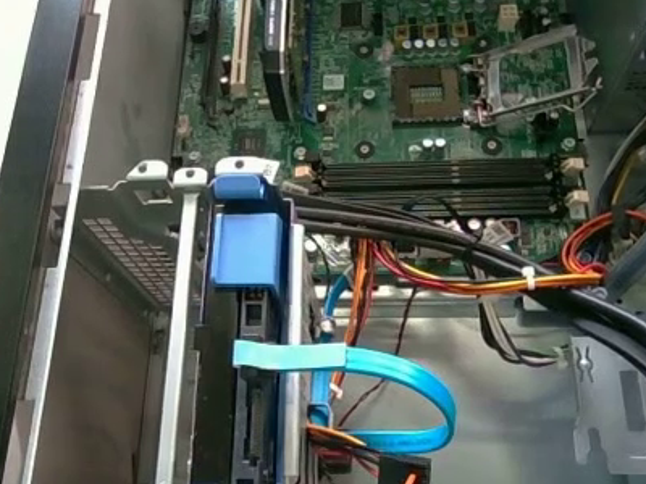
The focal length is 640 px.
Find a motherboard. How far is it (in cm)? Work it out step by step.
Location: (438, 83)
Edge pixels: (186, 51), (589, 98)
Span in the image = sqrt((589 - 186)^2 + (98 - 51)^2) = 406 px
True span: about 25.5 cm
Depth = focal length * true span / span in the image = 640 * 25.5 / 406 = 40.2 cm
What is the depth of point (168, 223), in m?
0.262
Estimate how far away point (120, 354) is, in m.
0.327
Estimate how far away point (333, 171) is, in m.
0.378
